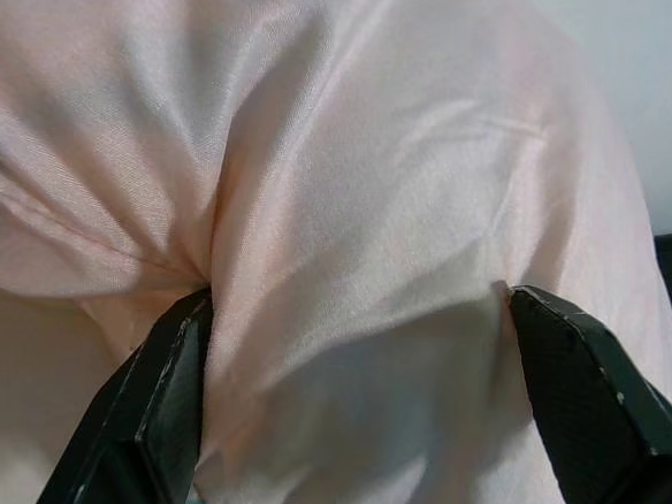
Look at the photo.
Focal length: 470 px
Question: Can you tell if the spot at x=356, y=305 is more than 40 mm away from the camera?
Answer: yes

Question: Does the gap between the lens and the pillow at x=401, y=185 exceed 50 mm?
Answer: yes

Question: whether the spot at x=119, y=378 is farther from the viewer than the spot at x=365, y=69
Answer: no

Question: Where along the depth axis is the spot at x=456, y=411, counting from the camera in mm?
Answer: approximately 103 mm

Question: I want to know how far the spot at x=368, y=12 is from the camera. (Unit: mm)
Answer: approximately 99 mm

